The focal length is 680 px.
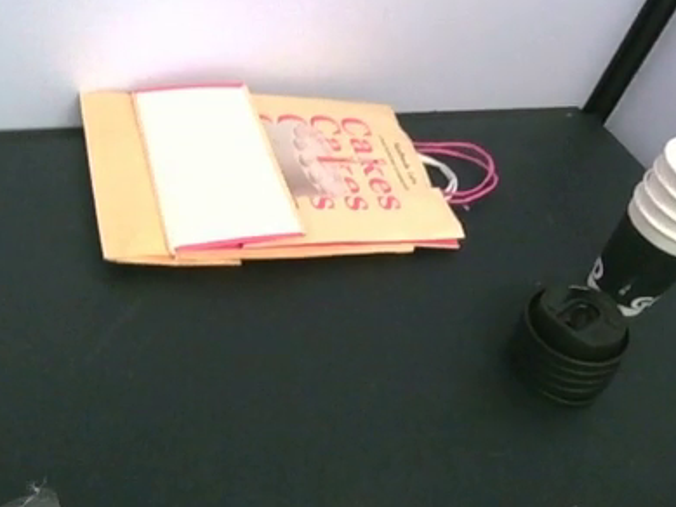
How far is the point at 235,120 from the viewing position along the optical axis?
25.37 inches

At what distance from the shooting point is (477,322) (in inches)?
23.06

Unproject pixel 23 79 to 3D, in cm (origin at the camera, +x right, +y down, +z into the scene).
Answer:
(-26.9, -14.9, 60.9)

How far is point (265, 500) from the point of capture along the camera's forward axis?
1.402 feet

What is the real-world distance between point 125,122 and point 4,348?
24.6 cm

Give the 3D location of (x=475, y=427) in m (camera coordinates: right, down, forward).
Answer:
(0.105, 0.133, 0.506)

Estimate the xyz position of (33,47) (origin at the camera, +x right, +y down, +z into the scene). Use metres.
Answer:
(-0.253, -0.171, 0.593)

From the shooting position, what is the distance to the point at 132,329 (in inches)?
19.56

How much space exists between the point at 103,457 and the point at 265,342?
0.469 ft

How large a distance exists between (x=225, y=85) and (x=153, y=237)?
20.7 cm

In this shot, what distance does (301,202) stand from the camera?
604 mm

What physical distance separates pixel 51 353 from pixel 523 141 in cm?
58.6

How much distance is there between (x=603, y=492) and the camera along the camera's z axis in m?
0.492

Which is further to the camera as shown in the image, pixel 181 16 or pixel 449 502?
pixel 181 16

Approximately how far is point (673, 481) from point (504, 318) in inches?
7.49

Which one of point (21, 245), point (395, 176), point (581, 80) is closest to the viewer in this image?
point (21, 245)

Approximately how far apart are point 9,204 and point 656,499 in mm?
555

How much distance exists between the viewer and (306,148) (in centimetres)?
65.8

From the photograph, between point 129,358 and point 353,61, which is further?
point 353,61

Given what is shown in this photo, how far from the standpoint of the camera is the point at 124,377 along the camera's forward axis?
46.6 centimetres

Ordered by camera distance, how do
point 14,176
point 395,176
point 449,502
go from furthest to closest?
point 395,176 → point 14,176 → point 449,502

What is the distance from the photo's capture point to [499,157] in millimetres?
783
